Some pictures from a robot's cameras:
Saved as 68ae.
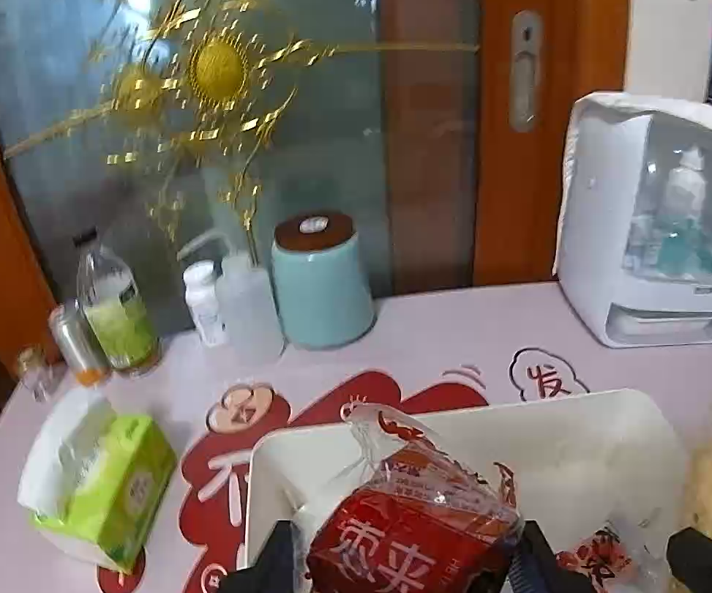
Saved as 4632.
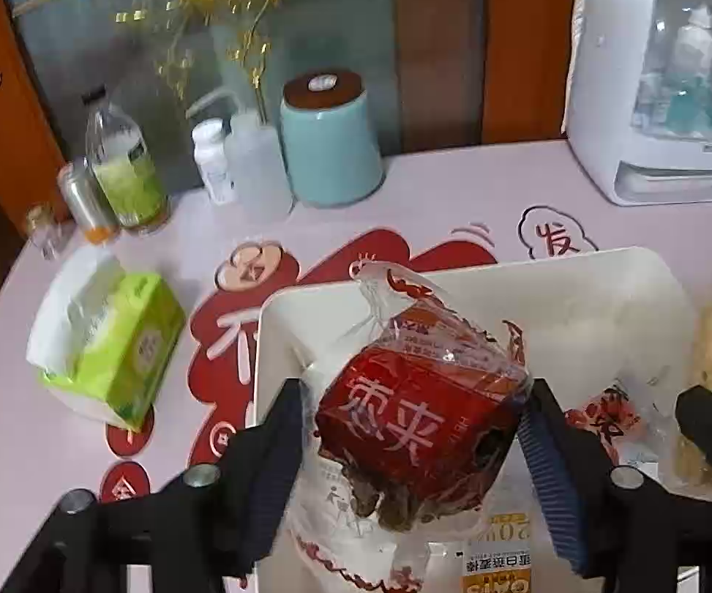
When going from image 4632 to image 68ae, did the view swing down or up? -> Up
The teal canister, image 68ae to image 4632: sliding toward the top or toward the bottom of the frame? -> Toward the top
